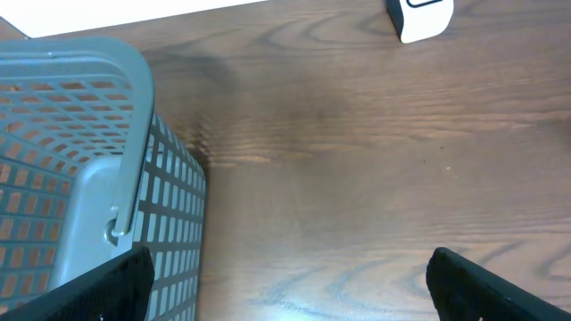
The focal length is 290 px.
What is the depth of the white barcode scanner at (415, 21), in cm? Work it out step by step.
Physical size ~ 9.6 cm
Edges: (393, 21), (449, 21)
Size in the image = 449 - 393 = 56 px
Depth = focal length * physical size / size in the image = 290 * 9.6 / 56 = 49.7 cm
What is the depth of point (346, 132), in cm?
50.8
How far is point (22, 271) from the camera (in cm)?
39.9
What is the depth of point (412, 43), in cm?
54.5
